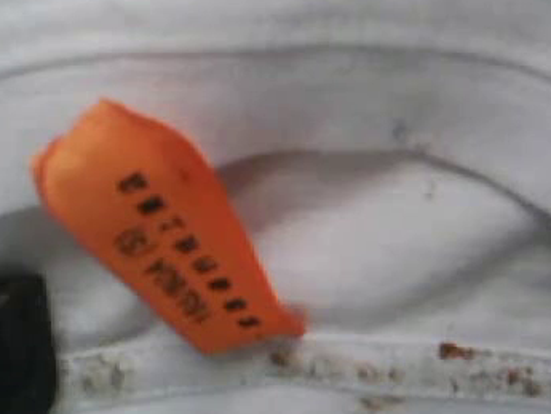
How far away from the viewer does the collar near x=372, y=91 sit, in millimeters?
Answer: Around 102 millimeters.
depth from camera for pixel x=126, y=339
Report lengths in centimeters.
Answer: Its depth is about 12.7 centimeters.
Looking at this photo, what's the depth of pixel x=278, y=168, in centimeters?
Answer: It's 11.1 centimeters away.
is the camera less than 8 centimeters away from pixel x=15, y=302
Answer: No.
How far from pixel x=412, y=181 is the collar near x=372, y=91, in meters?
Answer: I'd say 0.015 meters.
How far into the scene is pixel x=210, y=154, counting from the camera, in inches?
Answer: It's 4.2 inches away.
